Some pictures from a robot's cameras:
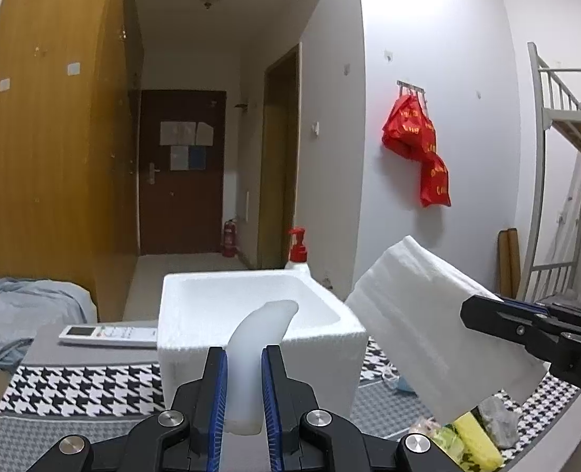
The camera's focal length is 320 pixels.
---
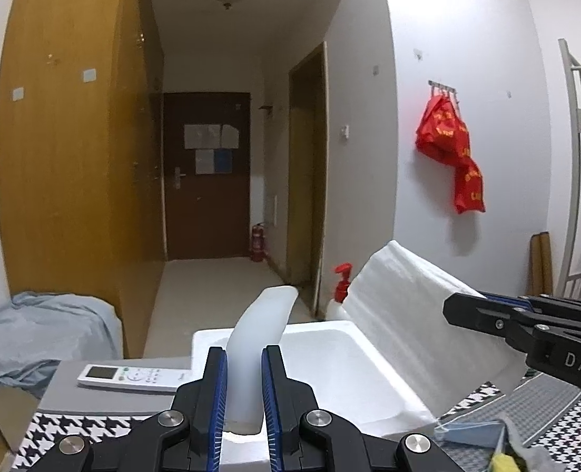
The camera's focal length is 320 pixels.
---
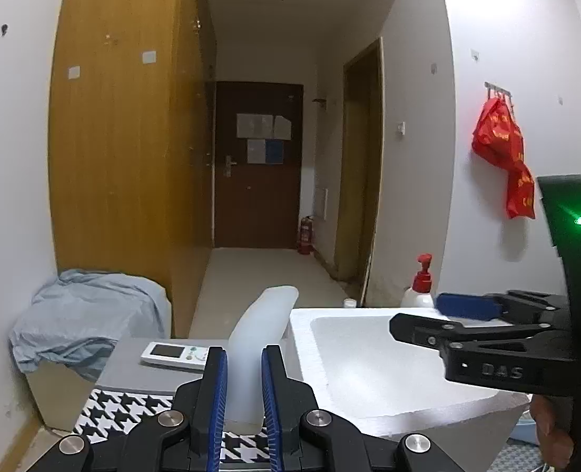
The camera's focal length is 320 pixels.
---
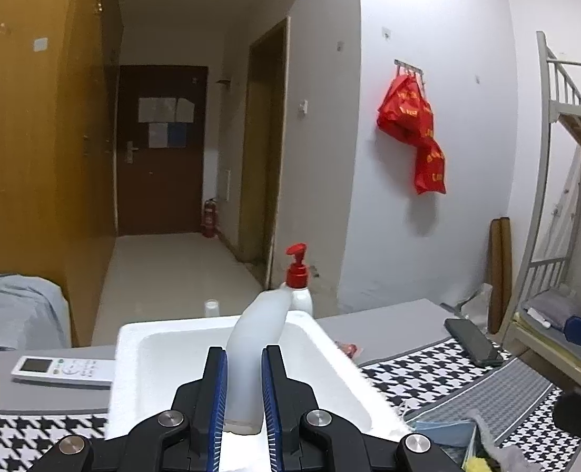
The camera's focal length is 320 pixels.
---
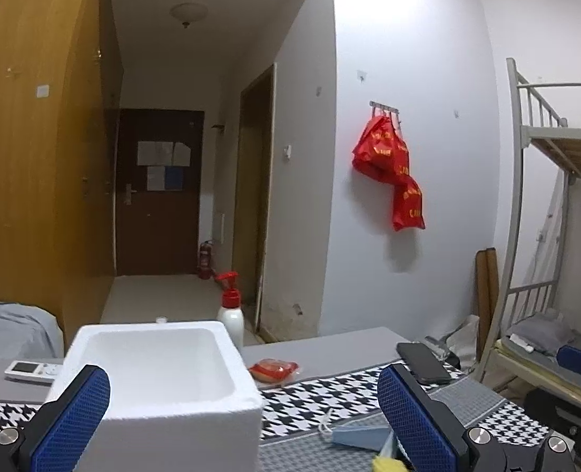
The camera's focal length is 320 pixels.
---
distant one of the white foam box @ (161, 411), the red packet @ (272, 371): the red packet
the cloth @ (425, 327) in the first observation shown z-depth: 18.0 cm
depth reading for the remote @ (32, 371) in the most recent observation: 38.8 cm
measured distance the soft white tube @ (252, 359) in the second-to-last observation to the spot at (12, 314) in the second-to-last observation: 117.5 cm
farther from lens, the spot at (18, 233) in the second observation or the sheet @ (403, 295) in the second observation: the spot at (18, 233) in the second observation
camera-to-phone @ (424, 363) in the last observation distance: 60.5 cm
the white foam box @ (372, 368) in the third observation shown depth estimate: 32.4 cm
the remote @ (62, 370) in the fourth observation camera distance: 34.0 cm
